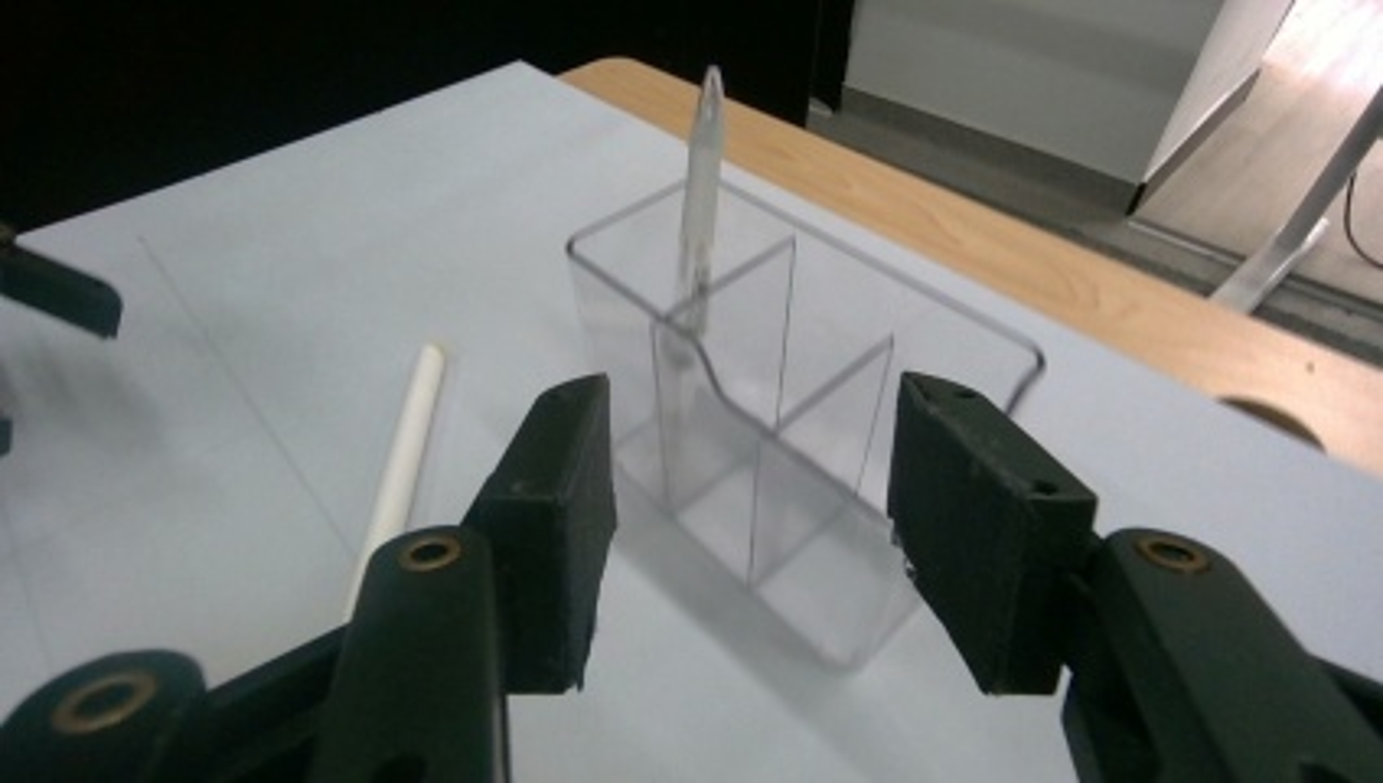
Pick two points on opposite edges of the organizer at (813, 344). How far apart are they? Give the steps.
Real span ≈ 11.0 cm
Opposite edges: (686, 525), (840, 245)
Span in pixels = √((840 - 686)² + (525 - 245)²) = 320 px
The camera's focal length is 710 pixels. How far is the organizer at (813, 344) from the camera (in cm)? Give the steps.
Distance from the camera = focal length · real span / span in pixels = 710 · 11.0 / 320 = 24.4 cm
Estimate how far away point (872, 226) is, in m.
0.433
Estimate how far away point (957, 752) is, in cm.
20.7
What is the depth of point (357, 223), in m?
0.413
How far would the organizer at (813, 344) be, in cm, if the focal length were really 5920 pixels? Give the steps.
Distance from the camera = focal length · real span / span in pixels = 5920 · 11.0 / 320 = 203.5 cm
